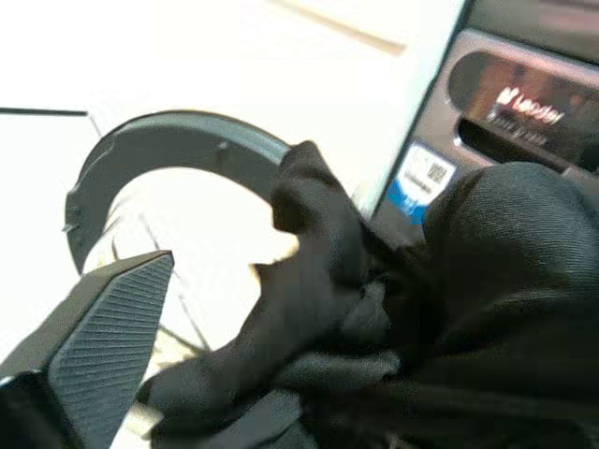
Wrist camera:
So is the spot at pixel [485, 21] further from the camera than 160 millimeters, would you say? (Y/N)
Answer:
Y
Taking depth into account, what's the distance between the spot at pixel [485, 21] and the spot at pixel [163, 135]? Give it in millimeters. Digits only.
Answer:
316
Camera-to-spot at pixel [163, 135] range? Give it in millimeters. Digits only.
Answer:
373
I'm trying to figure out if the spot at pixel [350, 130] or the spot at pixel [248, 123] is closer to the camera. Which?
Answer:
spot at pixel [248, 123]
